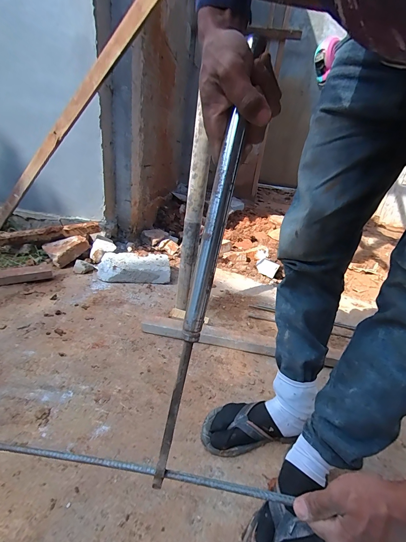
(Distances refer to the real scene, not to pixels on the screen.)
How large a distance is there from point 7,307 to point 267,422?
957 mm

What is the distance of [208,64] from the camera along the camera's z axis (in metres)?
0.28

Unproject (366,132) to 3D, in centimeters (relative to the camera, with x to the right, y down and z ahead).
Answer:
(24.9, -21.1, 40.4)

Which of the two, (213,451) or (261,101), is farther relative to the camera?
(213,451)

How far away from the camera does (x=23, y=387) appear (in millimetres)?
673

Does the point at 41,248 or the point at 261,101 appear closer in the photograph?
the point at 261,101

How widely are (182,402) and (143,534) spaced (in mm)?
270

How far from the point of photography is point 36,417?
1.988 ft

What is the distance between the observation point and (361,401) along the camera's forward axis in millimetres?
407

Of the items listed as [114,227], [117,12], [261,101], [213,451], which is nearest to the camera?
[261,101]

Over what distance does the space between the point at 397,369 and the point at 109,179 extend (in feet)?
4.79

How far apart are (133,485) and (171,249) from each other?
1.33 meters

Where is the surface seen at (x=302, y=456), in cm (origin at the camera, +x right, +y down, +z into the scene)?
(18.8, 34.9, 49.8)

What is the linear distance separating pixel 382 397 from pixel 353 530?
0.17 m

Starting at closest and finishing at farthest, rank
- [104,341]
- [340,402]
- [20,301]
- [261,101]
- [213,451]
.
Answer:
[261,101] < [340,402] < [213,451] < [104,341] < [20,301]

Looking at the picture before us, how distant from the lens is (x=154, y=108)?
1744mm

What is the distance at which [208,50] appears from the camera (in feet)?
0.94

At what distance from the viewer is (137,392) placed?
2.318 ft

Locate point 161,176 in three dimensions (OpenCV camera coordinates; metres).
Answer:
(-0.339, -0.777, 2.177)

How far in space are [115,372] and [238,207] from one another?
7.180 ft

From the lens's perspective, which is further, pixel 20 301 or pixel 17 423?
pixel 20 301

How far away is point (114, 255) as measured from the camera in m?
1.31

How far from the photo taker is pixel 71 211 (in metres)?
1.49
